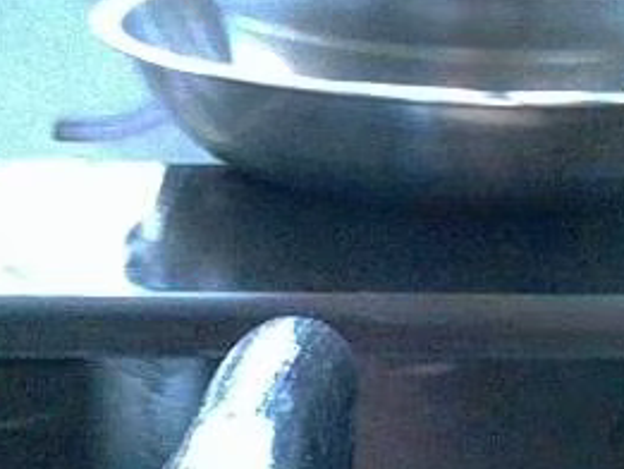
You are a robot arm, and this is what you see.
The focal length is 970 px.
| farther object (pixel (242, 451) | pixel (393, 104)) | pixel (393, 104) |
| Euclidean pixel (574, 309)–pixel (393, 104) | 5.5 cm |
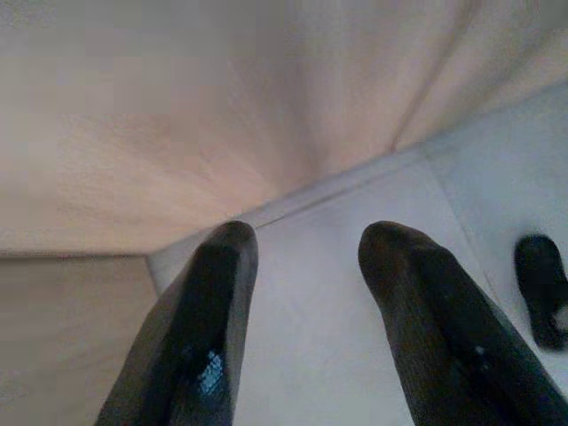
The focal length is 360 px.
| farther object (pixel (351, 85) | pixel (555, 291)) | pixel (555, 291) |
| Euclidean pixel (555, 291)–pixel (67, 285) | 70.0 cm |
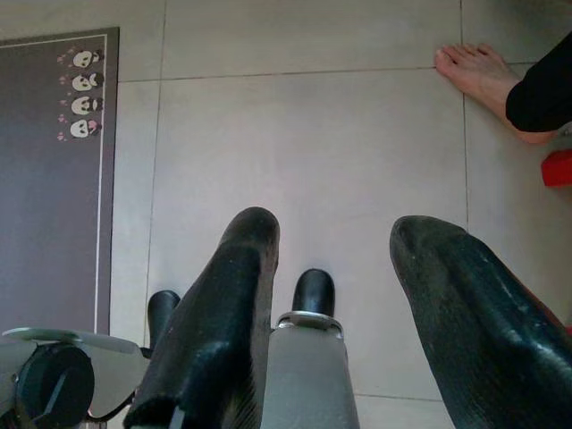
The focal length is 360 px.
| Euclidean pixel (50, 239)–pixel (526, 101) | 85.0 cm |
